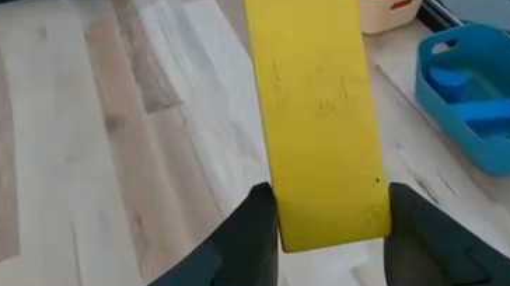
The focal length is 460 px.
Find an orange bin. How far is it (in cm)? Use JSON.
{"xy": [390, 11], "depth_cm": 54.0}
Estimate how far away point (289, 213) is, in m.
0.10
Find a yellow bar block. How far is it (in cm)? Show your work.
Position in the image: (313, 77)
Edges: (257, 84), (366, 66)
Size in pixels = √((366 - 257)² + (84 - 66)²) = 110 px
True size ≈ 2.5 cm
Distance from the camera = focal length × true size / size in pixels = 460 × 2.5 / 110 = 10.5 cm
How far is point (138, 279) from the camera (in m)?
0.36
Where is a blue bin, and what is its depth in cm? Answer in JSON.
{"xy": [474, 49], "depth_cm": 49.1}
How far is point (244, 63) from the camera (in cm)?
53.2
